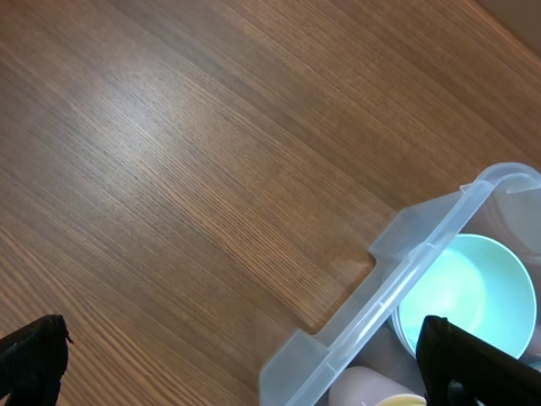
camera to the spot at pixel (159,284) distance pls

Estimated at 0.344 metres.

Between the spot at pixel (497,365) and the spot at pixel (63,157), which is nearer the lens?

The spot at pixel (497,365) is nearer the lens.

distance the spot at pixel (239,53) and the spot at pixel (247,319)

I'd say 0.266 metres.

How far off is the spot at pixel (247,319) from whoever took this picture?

Estimated at 0.353 metres.

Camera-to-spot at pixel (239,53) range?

Roughly 0.372 metres from the viewpoint.

